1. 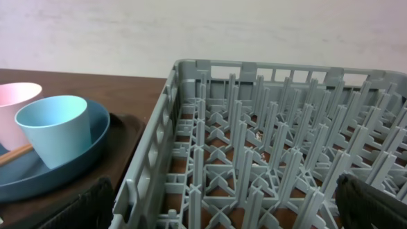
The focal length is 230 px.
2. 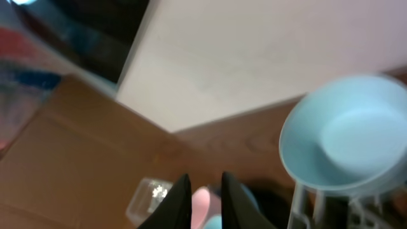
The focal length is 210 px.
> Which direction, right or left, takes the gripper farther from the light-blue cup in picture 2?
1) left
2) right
1) left
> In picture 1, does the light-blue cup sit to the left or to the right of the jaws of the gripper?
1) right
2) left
2) left
